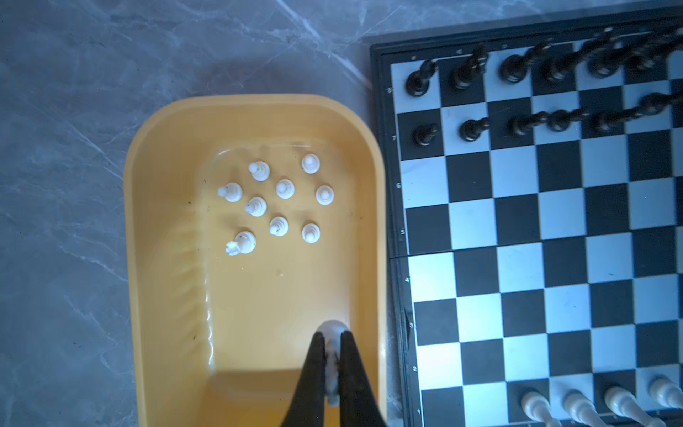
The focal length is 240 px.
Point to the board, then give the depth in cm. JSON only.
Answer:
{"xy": [554, 221], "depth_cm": 19.1}

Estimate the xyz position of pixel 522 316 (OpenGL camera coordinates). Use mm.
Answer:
(155, -81, -195)

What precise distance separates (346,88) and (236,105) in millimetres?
103

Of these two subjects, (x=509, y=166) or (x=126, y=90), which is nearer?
(x=509, y=166)

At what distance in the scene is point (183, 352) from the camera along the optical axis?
0.19 meters

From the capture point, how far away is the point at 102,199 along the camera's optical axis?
0.715 ft

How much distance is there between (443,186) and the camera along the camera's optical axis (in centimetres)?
19.2

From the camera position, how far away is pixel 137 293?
0.15 m

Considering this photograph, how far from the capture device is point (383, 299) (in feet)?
0.49

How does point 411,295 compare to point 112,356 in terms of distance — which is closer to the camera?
point 411,295

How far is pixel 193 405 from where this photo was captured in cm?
19.6

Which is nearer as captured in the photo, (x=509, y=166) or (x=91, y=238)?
(x=509, y=166)

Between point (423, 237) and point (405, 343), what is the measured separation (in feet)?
0.28

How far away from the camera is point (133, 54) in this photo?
0.694 feet

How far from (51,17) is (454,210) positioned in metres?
0.38

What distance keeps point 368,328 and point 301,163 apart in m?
0.14

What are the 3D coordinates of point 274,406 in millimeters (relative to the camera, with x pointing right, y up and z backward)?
(-53, -166, -215)

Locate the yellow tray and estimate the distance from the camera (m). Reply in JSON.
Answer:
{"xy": [162, 258], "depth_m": 0.174}

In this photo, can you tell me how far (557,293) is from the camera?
7.64 inches
